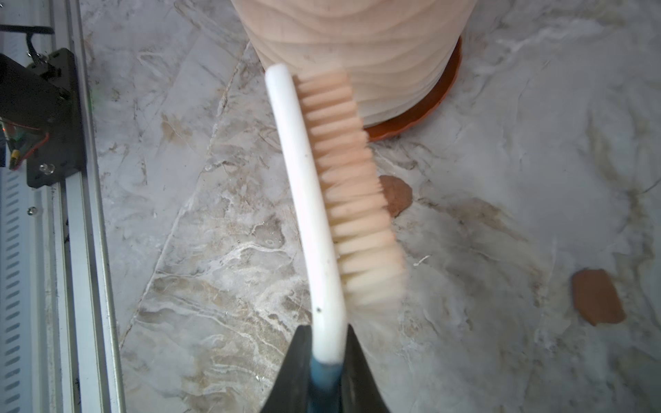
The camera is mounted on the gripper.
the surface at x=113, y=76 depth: 13.0 inches
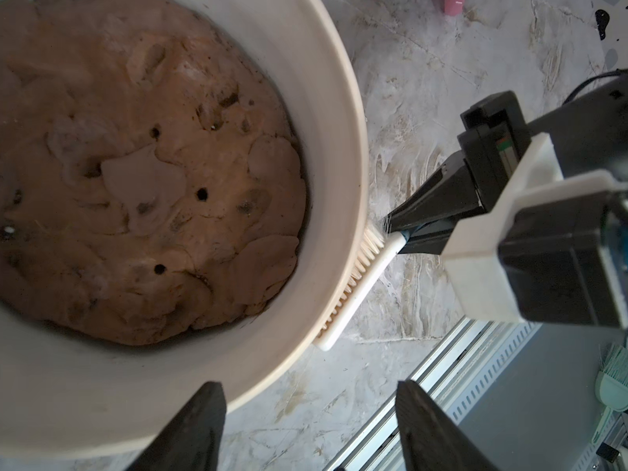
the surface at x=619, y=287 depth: 2.9 inches
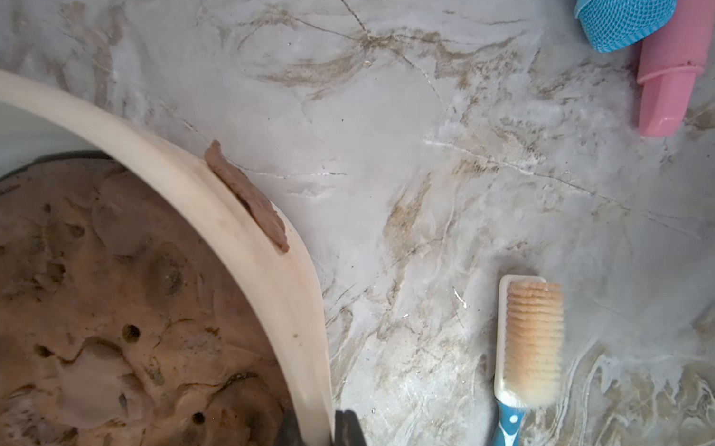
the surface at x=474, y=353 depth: 10.4 inches
